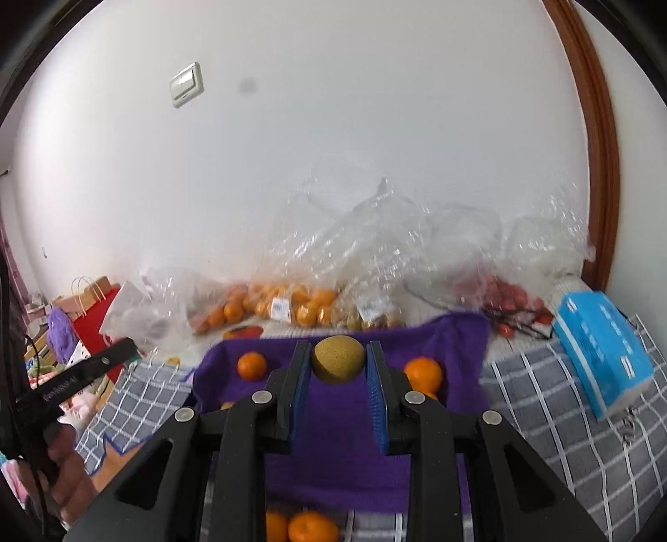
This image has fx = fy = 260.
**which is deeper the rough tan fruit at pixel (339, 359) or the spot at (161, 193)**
the spot at (161, 193)

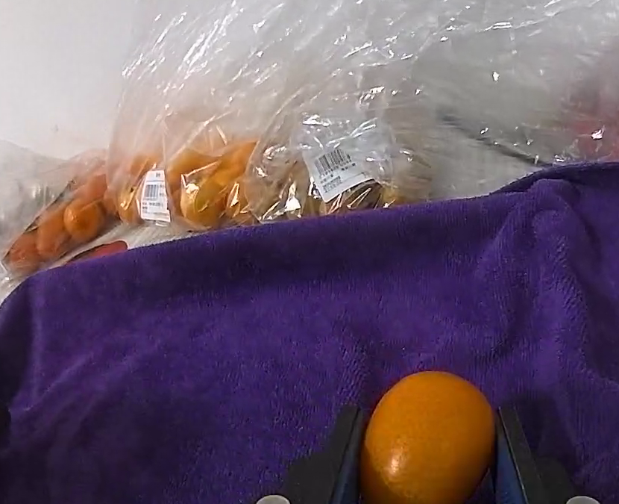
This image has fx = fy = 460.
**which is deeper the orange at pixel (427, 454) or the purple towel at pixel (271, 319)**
the purple towel

